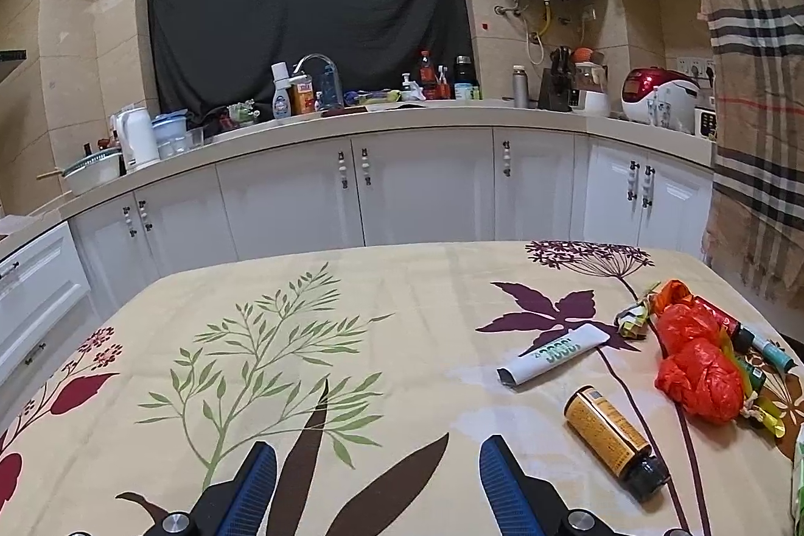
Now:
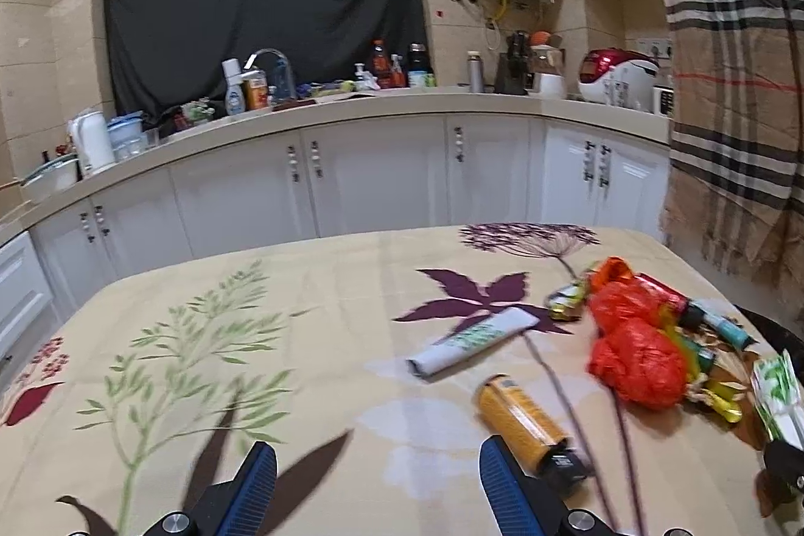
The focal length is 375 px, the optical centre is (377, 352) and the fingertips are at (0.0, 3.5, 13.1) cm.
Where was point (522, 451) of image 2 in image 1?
[610, 456]
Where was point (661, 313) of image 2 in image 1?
[720, 334]
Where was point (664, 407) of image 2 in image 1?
[724, 422]
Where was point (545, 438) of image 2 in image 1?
[631, 446]
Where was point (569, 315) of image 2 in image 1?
[636, 333]
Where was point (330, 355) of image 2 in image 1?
[417, 361]
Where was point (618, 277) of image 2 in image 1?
[680, 299]
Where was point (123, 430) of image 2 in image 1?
[195, 426]
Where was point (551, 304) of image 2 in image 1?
[621, 322]
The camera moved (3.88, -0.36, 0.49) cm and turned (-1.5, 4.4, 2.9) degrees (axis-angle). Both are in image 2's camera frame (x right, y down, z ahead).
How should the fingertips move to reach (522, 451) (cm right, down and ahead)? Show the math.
Same point in image 1: (610, 456)
Lens distortion: too large to triangulate
Depth ≈ 16.2 cm
Right of the camera ≈ 6.8 cm
Down from the camera ≈ 4.6 cm
Offset = (right, down, depth) − fingertips = (6.8, 4.6, 16.2) − (0.0, 3.5, 13.1) = (6.8, 1.1, 3.1) cm
Is that point where the fingertips would close? no
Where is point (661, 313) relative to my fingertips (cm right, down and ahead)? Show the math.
Same point in image 1: (720, 334)
Lens distortion: too large to triangulate
Depth ≈ 18.1 cm
Right of the camera ≈ 17.5 cm
Down from the camera ≈ -2.4 cm
Offset = (right, down, depth) − fingertips = (17.5, -2.4, 18.1) − (0.0, 3.5, 13.1) = (17.5, -5.9, 5.0) cm
Is that point where the fingertips would close? no
